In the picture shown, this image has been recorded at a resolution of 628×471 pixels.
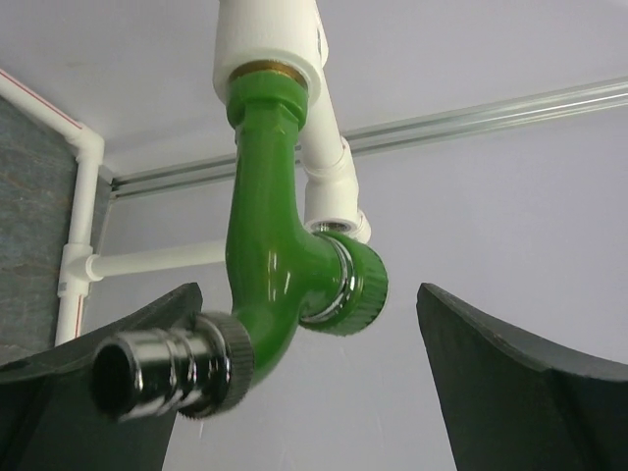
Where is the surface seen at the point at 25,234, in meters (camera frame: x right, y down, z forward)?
(-0.337, -0.003, 0.445)

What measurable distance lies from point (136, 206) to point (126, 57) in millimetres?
257

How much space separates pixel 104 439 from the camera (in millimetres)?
81

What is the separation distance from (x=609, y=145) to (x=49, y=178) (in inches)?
28.55

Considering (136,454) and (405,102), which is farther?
(405,102)

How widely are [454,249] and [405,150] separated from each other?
16.8 centimetres

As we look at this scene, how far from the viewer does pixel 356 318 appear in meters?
0.135

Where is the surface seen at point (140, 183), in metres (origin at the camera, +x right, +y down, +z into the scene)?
(-0.285, -0.089, 0.633)

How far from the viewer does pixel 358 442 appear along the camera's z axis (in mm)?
416

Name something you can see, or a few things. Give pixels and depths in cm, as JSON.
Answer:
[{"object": "green faucet", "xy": [260, 245], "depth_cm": 10.8}]

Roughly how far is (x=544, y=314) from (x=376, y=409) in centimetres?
21.7

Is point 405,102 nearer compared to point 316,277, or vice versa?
point 316,277

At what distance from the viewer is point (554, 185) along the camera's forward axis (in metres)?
0.485

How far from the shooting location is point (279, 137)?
0.121m

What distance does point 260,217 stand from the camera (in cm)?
11.0

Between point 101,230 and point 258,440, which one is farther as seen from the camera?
point 101,230

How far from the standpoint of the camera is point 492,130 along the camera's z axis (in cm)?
53.8

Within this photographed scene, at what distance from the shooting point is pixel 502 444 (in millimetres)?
83
